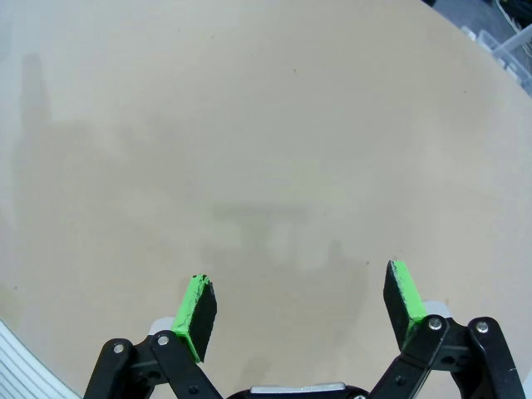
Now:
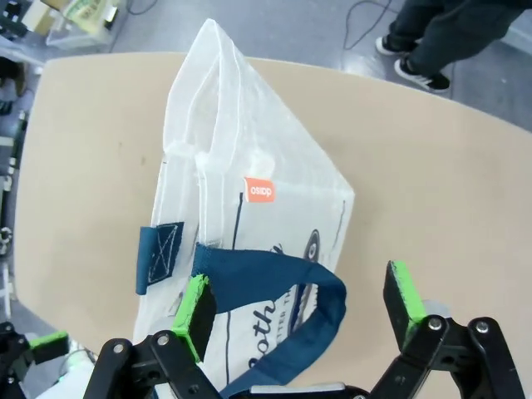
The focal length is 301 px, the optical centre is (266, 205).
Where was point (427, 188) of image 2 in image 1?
[402, 73]
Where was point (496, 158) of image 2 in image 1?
[490, 92]
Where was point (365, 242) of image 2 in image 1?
[299, 97]
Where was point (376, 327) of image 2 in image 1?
[279, 243]
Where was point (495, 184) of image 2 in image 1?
[487, 117]
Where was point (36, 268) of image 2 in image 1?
out of view
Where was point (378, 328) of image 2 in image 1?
[283, 248]
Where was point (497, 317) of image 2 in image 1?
[470, 309]
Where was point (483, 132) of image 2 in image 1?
[477, 60]
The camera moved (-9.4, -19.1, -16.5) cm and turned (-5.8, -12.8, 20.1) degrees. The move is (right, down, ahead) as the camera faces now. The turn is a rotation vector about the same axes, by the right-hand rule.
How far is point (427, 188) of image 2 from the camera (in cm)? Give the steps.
In image 1: (402, 73)
Lens distortion: too large to triangulate
Depth by eye ~ 39.1 cm
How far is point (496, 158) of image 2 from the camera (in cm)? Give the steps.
In image 1: (490, 92)
Lens distortion: too large to triangulate
Depth by eye ~ 36.8 cm
